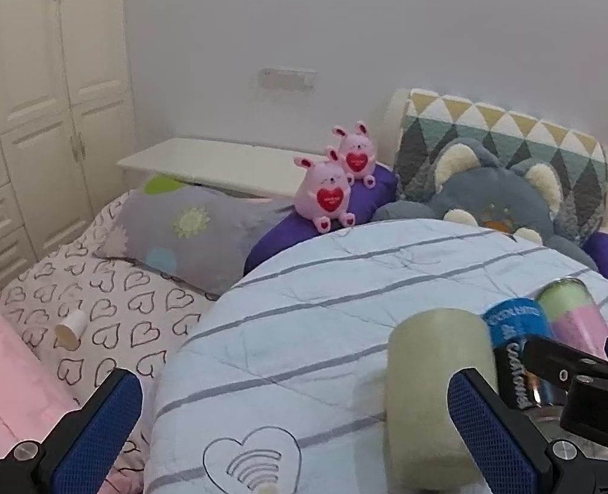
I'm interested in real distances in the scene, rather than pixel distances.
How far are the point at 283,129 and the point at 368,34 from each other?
522 millimetres

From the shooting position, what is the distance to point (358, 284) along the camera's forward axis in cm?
36.9

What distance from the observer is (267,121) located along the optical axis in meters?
1.458

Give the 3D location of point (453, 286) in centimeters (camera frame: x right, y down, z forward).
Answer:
(15.9, 4.0, 36.9)

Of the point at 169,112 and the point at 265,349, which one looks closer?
the point at 265,349

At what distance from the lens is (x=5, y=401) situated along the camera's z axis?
414mm

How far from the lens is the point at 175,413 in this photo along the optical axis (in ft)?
0.776

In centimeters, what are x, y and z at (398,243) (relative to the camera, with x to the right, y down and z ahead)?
(11.3, -0.5, 43.4)

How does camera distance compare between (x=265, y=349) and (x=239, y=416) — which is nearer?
(x=239, y=416)

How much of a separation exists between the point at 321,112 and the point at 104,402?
1.371 meters

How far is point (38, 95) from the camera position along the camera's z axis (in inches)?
48.58

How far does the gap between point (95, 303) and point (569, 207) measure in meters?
1.375

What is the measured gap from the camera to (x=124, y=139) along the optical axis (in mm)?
1773

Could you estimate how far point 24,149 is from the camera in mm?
1256

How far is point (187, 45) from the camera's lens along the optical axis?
143.6 centimetres

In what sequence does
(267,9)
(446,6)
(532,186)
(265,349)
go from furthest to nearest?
(267,9), (446,6), (532,186), (265,349)

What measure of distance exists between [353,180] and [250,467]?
2.609ft

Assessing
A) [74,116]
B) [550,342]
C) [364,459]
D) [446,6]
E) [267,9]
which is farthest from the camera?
[74,116]

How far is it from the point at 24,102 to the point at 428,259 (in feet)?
5.548

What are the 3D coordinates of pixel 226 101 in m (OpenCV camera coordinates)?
(-0.329, -0.634, 1.496)

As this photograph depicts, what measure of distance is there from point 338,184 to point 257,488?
61.2cm

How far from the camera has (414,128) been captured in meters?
1.013

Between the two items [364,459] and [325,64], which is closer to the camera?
[364,459]
